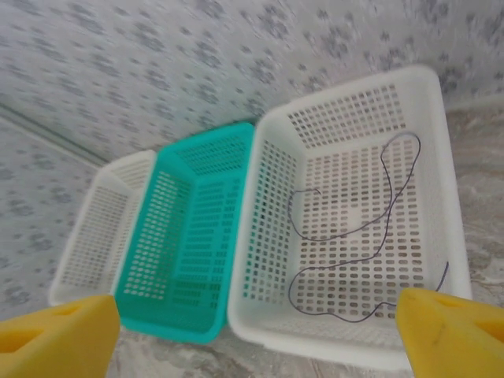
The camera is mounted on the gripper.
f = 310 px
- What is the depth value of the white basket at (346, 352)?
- 297 mm.
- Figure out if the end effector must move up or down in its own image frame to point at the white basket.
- Down.
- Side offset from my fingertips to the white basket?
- 91 mm to the right.
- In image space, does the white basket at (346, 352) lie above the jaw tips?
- No.
